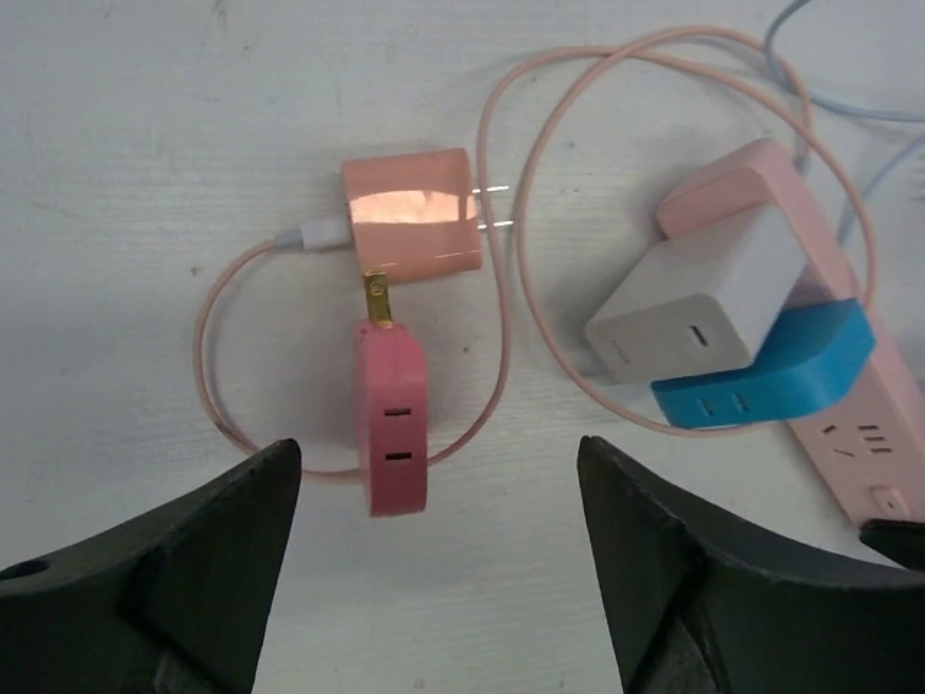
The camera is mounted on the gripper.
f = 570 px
Q1. I want a half-size crop that includes the white charger at [694, 310]. Which half do I discard, right or left?
A) right B) left
A1. B)

Q2. Suppose another picture is butted against this photo's right edge. Is the blue plug at [766, 369] nearer that shared border than the opposite edge?
A) yes B) no
A2. A)

Q3. Swiping on a touchscreen showing this image from the pink socket strip at [853, 420] straight over to the red plug at [393, 420], would the swipe go left or right?
A) right B) left
A3. B)

Q4. Sweeping left in the camera image, does the gripper travel toward or away from the blue plug at [766, 369]?
A) away from B) toward
A4. A)

Q5. From the wrist camera's view, if the gripper slides left, is it moving away from or toward the pink socket strip at [853, 420]?
A) away from B) toward
A5. A)

Q6. If fog creeps into the image from the top edge, which of the pink socket strip at [853, 420] or the white charger at [694, 310] is swallowed first?
A) the white charger B) the pink socket strip
A6. A)

